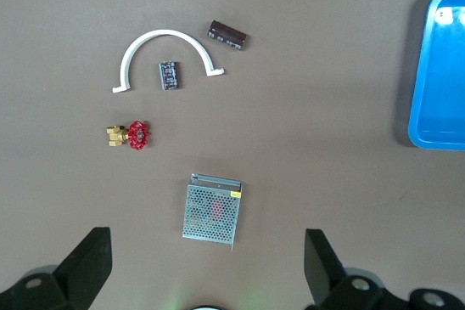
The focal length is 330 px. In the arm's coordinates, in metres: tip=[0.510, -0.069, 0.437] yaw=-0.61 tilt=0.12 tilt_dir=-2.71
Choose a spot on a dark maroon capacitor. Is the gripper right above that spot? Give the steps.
Dark maroon capacitor: at (222, 33)
Where the gripper would land: (237, 110)
Gap right in the image ≈ -0.021 m
Gap up in the image ≈ 0.134 m
Image right, in the arm's axes = (cos(yaw), sin(yaw)) = (cos(-0.61), sin(-0.61)) = (0.820, -0.573)
Image up, in the arm's axes = (-sin(yaw), cos(yaw)) = (0.573, 0.820)
Move = gap right × image right + gap up × image up = -0.021 × (0.820, -0.573) + 0.134 × (0.573, 0.820) = (0.060, 0.122) m
Target = tip + move = (0.510, -0.069) + (0.060, 0.122) = (0.570, 0.053) m
Distance to move = √(0.060² + 0.122²) = 0.136 m
Lined up (within 0.02 m)? 0.136 ≥ 0.02, so no
